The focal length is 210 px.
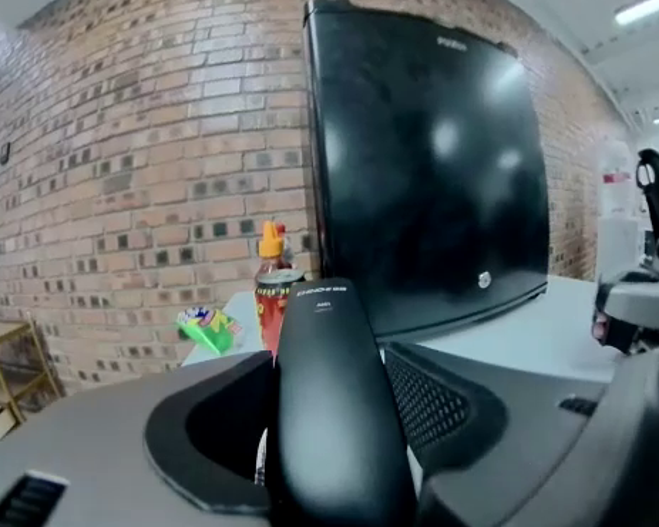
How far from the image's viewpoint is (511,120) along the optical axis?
9.20 inches

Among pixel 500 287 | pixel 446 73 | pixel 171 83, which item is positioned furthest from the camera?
pixel 171 83

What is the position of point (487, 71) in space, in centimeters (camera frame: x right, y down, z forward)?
(24.8, -29.1, 21.2)

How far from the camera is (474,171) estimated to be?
0.24m

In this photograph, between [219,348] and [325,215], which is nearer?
[325,215]

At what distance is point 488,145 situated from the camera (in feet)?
0.77

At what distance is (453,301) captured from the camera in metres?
0.26

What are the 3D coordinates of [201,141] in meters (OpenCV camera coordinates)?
(-0.368, -0.343, 0.503)

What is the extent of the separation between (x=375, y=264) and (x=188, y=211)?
0.55m

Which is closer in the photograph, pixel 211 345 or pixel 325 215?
pixel 325 215

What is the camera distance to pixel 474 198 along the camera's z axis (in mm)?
243

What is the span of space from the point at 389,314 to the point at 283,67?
738 mm

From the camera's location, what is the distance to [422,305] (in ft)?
0.85

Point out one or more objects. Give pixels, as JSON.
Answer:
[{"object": "handset", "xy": [332, 425]}]

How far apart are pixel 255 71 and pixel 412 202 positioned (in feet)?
2.14

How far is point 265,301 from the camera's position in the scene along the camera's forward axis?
228mm

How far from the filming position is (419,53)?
197 mm

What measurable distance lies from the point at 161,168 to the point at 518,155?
82.8 cm
